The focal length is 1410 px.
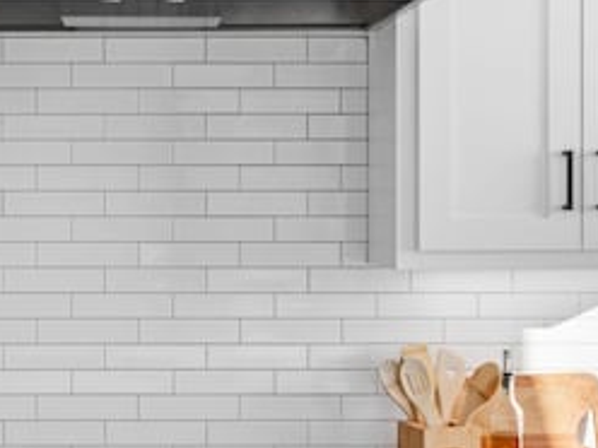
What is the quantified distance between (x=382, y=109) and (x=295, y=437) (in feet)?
2.30

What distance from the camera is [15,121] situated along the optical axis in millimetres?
2832

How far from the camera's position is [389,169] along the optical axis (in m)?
2.65

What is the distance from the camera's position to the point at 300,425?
9.55 ft

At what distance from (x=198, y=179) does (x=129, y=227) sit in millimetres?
173

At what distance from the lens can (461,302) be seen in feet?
9.66

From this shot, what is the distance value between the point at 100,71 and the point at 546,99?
2.88ft

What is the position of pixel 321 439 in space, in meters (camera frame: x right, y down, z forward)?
(0.05, 0.44, 2.92)

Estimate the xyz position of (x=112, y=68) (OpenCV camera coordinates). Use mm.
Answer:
(-378, -316, 2852)

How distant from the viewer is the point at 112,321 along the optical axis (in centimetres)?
287

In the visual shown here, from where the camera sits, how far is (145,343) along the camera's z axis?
2.88 meters

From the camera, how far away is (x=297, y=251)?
2907 mm

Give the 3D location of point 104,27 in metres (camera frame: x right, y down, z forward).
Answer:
(-0.37, -0.37, 2.68)

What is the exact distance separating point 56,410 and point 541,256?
1.01 metres

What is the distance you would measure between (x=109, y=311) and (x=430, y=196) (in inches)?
28.4

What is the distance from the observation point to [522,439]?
286cm

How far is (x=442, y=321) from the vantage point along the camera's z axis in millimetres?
2940

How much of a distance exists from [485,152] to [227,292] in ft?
2.05
